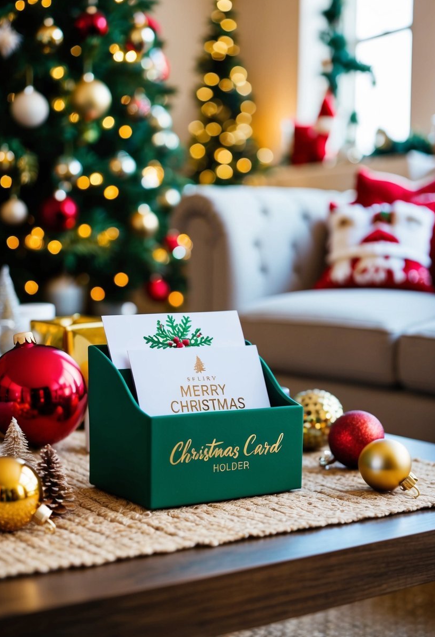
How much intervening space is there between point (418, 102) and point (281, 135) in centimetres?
101

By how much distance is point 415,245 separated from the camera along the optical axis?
194 centimetres

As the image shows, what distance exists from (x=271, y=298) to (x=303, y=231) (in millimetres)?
338

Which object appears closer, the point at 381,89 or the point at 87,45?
the point at 87,45

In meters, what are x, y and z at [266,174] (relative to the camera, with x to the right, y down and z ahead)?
(0.28, -0.82, 3.93)

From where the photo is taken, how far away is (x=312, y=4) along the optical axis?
152 inches

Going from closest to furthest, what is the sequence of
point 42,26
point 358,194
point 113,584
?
point 113,584 → point 358,194 → point 42,26

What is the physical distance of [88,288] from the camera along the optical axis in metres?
3.24

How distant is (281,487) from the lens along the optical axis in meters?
0.70

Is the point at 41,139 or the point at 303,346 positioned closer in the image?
the point at 303,346

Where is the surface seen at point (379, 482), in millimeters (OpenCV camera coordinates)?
(166, 168, 709)

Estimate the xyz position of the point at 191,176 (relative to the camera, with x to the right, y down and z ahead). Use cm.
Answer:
(-16, -86, 417)

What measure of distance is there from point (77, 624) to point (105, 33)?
9.43 feet

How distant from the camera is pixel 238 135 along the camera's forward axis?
4063 mm

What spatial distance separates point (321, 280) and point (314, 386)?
0.48 meters

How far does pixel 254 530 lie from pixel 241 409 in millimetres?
143

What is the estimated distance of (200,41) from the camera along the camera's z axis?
13.8ft

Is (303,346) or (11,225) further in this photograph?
(11,225)

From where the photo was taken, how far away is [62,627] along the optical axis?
0.44 metres

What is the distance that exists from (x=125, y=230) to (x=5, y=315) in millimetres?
2075

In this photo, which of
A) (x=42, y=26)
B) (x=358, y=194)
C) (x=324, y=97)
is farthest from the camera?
(x=324, y=97)

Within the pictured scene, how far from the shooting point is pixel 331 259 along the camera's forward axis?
2082mm

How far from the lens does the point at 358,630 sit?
3.41ft
